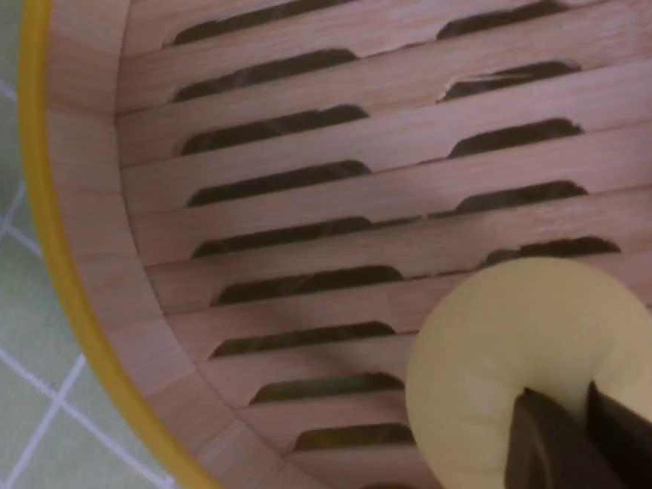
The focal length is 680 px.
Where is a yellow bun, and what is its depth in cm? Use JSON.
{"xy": [542, 327], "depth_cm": 11.3}
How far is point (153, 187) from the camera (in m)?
0.190
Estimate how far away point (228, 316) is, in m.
0.188
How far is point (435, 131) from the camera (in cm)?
17.3
